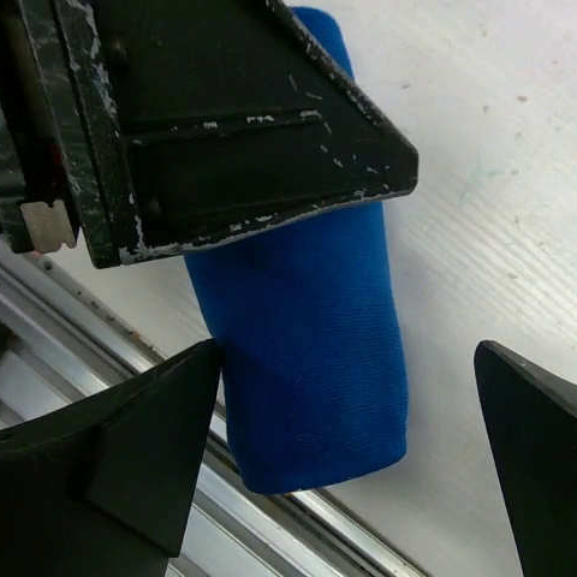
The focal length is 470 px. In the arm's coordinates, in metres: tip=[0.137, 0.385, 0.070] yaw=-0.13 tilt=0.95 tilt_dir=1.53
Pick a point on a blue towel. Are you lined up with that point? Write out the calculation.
Blue towel: pixel (295, 297)
Going straight down, the gripper lands at: (346, 352)
Offset right in the picture ~ -0.014 m
Offset up in the picture ~ 0.017 m
Picture right, in the arm's axes = (cos(yaw), sin(yaw)) = (cos(-0.13), sin(-0.13)) = (0.992, -0.130)
Picture up, in the arm's axes = (-sin(yaw), cos(yaw)) = (0.130, 0.992)
Move = offset right * picture right + offset up * picture up = -0.014 * (0.992, -0.130) + 0.017 * (0.130, 0.992) = (-0.012, 0.019) m
New position = tip + move = (0.137, 0.385) + (-0.012, 0.019) = (0.125, 0.404) m
Distance to move = sqrt((-0.012)**2 + 0.019**2) = 0.022 m
Lined up (within 0.02 m)? 0.022 >= 0.02, so no
